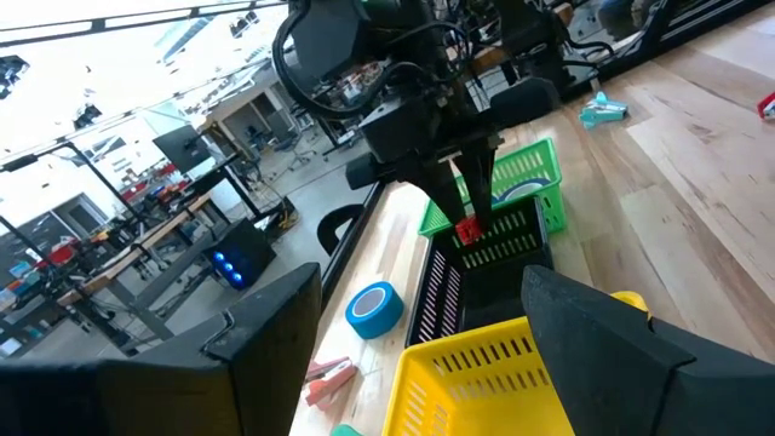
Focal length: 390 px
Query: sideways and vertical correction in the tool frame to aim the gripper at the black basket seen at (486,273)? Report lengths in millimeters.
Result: Right: 85 mm / down: 127 mm
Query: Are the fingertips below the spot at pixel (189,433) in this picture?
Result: No
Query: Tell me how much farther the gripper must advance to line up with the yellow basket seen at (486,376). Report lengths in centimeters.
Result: 11.7 cm
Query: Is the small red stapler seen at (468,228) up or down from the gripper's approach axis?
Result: Down
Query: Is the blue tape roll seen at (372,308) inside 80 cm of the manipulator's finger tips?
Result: Yes
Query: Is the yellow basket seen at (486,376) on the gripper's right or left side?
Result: Right
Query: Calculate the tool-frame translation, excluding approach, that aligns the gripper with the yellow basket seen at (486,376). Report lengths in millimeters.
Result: Right: 54 mm / down: 134 mm
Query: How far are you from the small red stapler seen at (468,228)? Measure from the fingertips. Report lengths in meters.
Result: 0.241 m
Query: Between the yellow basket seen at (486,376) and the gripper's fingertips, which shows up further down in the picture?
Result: The yellow basket seen at (486,376)
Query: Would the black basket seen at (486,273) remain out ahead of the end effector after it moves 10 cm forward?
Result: Yes
